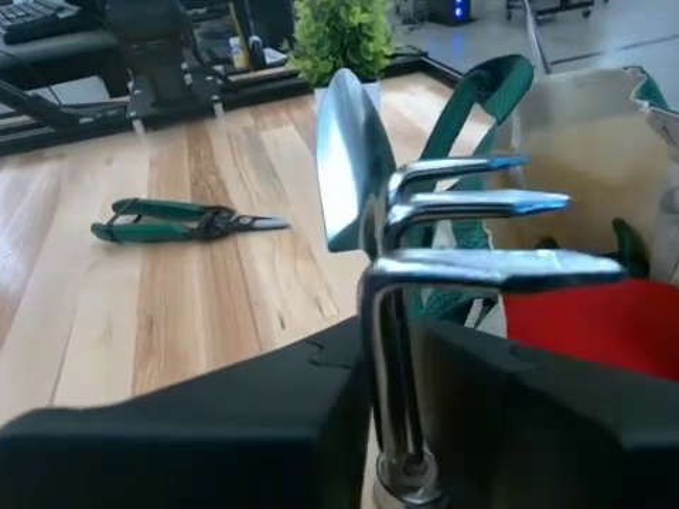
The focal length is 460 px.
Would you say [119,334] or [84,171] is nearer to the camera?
[119,334]

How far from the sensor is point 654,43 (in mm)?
3455

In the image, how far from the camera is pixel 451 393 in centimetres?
7.4

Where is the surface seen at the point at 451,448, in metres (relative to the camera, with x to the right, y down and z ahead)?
(0.019, 0.032, 0.075)

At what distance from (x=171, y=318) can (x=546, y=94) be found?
26.0 centimetres

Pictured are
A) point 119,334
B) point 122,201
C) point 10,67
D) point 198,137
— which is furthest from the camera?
point 10,67

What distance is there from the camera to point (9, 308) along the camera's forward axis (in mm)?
342

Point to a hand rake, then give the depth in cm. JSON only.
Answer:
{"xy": [464, 207], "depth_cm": 8.5}

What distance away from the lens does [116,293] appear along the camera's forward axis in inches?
13.46

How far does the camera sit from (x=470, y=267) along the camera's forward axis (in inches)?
2.70

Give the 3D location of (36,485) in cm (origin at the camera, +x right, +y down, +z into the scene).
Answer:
(-2.4, 1.8, 3.6)

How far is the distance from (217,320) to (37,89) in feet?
2.535

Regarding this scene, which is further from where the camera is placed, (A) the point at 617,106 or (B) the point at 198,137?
(B) the point at 198,137

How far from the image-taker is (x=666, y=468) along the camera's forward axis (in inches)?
1.42

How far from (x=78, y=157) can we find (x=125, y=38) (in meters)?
0.156

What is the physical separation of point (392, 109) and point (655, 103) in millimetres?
443

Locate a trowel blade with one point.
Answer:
(338, 156)

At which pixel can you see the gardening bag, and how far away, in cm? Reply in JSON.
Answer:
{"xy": [604, 212], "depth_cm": 21.0}

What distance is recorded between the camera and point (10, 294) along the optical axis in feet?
1.165

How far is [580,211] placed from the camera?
21.7 centimetres
